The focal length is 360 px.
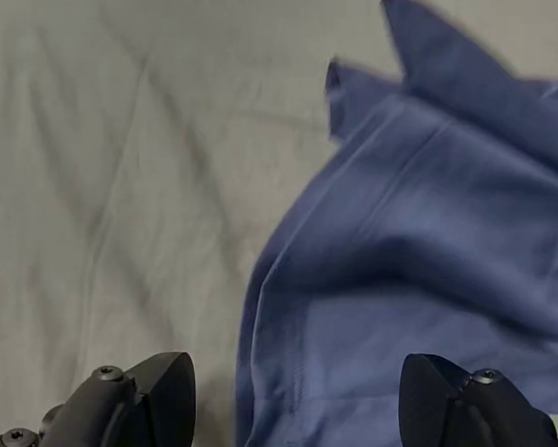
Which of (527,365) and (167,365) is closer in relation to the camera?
(167,365)

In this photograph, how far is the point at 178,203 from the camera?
147 mm

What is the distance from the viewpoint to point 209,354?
0.125 meters

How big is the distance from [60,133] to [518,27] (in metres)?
0.364

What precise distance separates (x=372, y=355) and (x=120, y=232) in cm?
11.5

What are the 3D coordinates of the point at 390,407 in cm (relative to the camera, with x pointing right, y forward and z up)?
(4.5, 13.2, -7.7)

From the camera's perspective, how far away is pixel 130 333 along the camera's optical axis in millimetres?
125

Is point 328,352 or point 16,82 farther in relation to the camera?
point 16,82

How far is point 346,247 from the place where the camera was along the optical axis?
15.2cm

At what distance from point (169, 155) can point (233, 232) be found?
47mm

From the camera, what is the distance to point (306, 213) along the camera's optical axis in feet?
0.501

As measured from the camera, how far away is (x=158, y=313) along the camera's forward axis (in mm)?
129

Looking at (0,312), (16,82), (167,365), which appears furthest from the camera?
(16,82)

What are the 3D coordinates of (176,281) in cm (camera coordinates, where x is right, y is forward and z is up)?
(-4.0, 13.4, -2.3)

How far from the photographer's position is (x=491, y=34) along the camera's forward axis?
229 millimetres

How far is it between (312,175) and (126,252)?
0.283 ft

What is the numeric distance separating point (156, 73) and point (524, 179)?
21.1 centimetres

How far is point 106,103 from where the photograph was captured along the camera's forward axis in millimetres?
163

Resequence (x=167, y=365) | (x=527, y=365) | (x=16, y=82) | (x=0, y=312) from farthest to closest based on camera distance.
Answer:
(x=16, y=82)
(x=527, y=365)
(x=0, y=312)
(x=167, y=365)

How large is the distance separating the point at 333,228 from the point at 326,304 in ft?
0.106

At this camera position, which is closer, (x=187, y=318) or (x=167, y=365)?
(x=167, y=365)

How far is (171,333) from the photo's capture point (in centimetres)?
12.6

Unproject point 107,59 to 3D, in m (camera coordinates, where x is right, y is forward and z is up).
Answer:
(-0.099, 0.176, 0.092)
